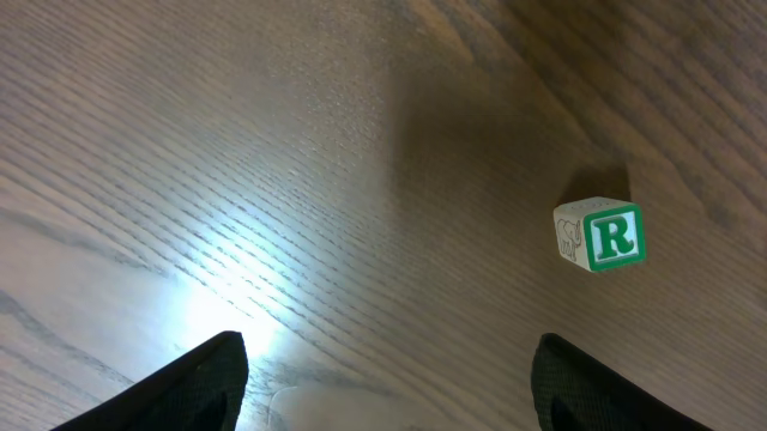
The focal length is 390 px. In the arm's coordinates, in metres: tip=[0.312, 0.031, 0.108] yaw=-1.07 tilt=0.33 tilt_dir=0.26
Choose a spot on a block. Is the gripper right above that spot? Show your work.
Block: pixel (597, 222)
Spot straight below the gripper: (366, 247)
Gap right in the image ≈ 0.110 m
Gap up in the image ≈ 0.018 m
Image right, in the arm's axes = (cos(yaw), sin(yaw)) = (cos(-1.07), sin(-1.07)) = (0.480, -0.877)
Image up, in the arm's axes = (-sin(yaw), cos(yaw)) = (0.877, 0.480)
Move = gap right × image right + gap up × image up = 0.110 × (0.480, -0.877) + 0.018 × (0.877, 0.480) = (0.069, -0.088) m
Target = tip + move = (0.312, 0.031) + (0.069, -0.088) = (0.381, -0.057) m
Distance to move = √(0.069² + (-0.088)²) = 0.112 m
Lined up (within 0.02 m)? 0.112 ≥ 0.02, so no
